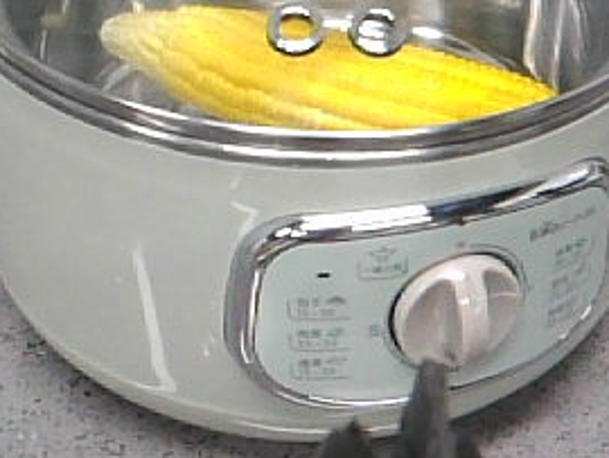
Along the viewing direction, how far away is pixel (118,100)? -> Roughly 29.0 centimeters.
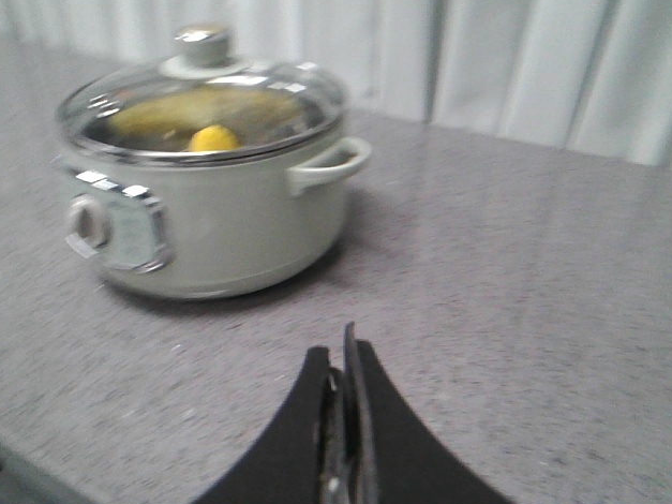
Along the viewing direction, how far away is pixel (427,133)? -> Roughly 74.9 centimeters.
